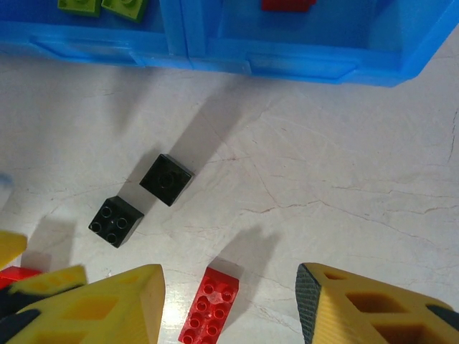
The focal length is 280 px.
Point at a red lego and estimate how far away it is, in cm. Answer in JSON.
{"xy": [219, 288], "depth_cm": 23.4}
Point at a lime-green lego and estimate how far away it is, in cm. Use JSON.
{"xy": [136, 12], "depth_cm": 22.9}
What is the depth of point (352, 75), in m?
0.193
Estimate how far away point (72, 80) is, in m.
0.252
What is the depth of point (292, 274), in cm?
25.0
